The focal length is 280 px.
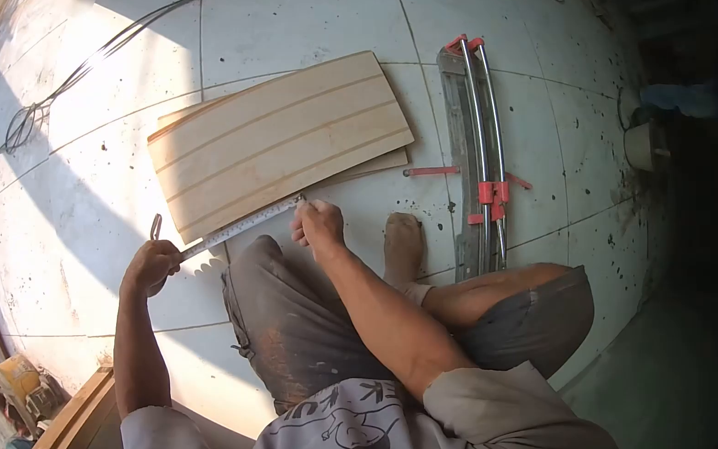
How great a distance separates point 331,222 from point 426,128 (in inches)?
13.78

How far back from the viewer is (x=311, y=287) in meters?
0.436

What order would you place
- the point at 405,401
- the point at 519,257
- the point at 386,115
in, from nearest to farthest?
the point at 405,401
the point at 386,115
the point at 519,257

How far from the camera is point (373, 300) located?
1.150ft

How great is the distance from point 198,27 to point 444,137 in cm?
64.6

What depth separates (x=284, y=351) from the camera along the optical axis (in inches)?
15.58

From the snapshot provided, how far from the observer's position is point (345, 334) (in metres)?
0.412

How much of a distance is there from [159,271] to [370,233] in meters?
0.416

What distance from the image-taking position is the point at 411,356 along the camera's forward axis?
0.306m

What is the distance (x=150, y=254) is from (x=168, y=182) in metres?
0.159

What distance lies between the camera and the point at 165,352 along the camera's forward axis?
1.650ft

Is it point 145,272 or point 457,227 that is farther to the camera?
point 457,227

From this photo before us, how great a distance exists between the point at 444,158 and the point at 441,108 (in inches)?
4.84

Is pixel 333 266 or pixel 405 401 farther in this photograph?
pixel 333 266

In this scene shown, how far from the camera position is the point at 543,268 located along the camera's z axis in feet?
1.067

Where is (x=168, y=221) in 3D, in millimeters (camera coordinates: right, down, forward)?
(-403, -7, 500)

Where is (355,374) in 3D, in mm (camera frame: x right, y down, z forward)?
(-3, 229, 390)

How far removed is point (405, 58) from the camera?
23.41 inches

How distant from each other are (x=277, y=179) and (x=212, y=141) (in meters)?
0.146

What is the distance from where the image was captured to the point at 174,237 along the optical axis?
0.507 m

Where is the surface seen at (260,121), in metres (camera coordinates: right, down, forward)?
(-0.180, -0.192, 0.479)

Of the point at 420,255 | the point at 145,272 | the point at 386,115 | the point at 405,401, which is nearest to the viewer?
the point at 405,401

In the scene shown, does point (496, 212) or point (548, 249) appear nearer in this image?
point (496, 212)
